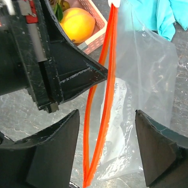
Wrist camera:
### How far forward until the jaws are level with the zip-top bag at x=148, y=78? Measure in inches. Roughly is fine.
8 in.

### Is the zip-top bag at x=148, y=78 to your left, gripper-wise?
No.

